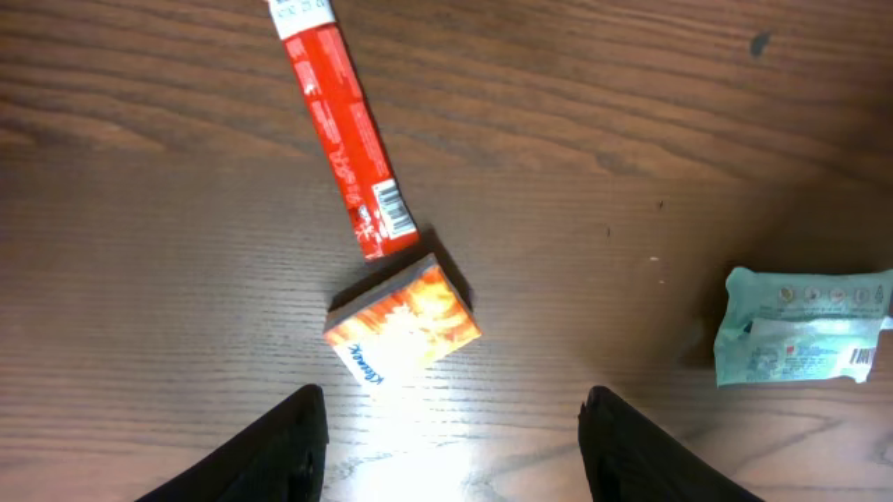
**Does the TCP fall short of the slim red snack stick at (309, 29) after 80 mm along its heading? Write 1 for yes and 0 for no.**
1

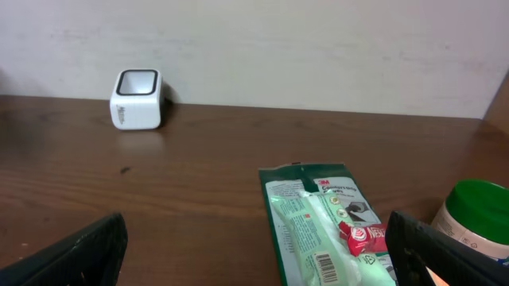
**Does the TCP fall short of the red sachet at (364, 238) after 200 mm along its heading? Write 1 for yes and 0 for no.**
0

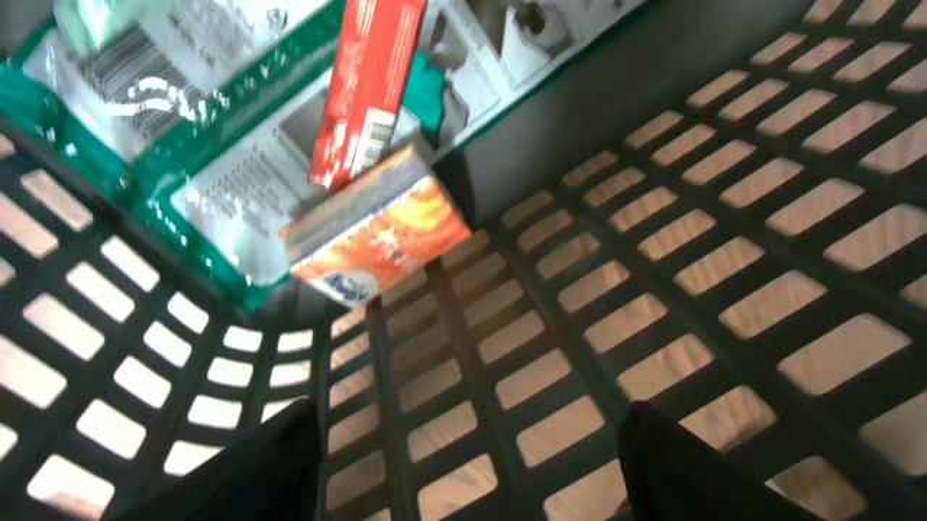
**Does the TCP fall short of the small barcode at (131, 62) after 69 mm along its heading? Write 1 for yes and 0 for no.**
1

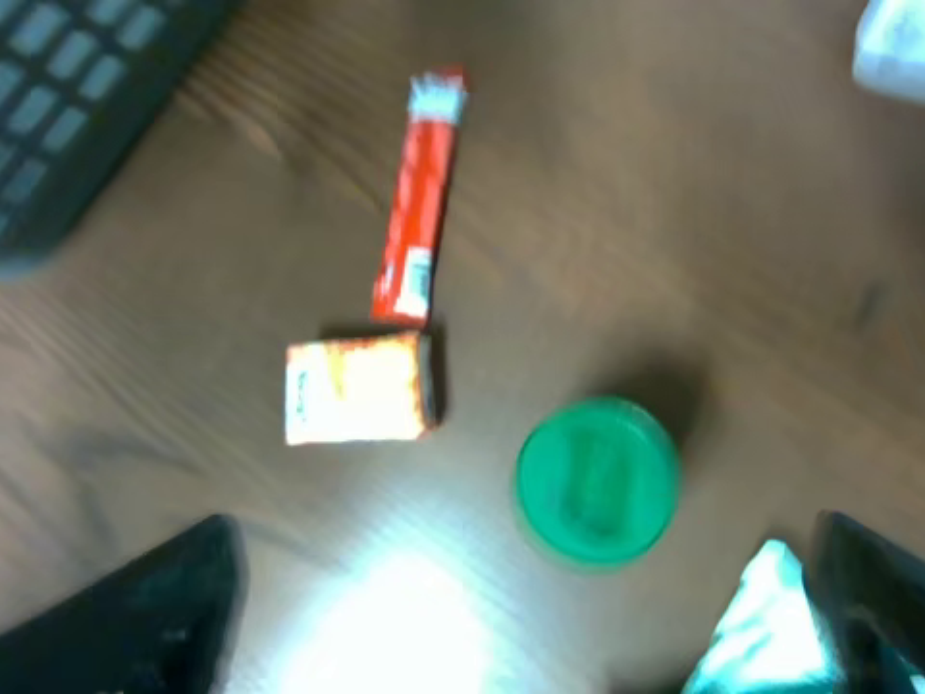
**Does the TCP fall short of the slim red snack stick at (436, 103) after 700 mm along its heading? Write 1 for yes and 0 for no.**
0

